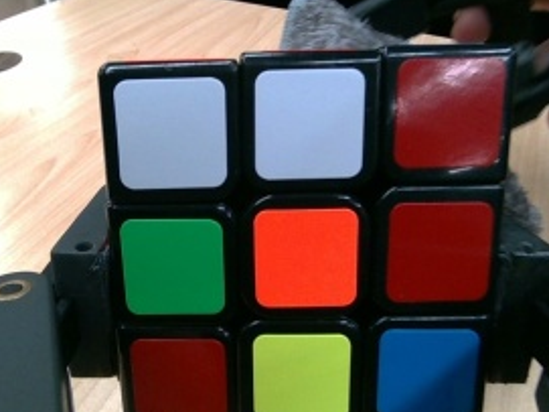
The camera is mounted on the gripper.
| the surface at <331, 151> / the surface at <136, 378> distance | 5cm |
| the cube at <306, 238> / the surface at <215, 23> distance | 44cm |
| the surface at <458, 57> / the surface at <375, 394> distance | 5cm |
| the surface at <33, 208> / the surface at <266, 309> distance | 22cm |
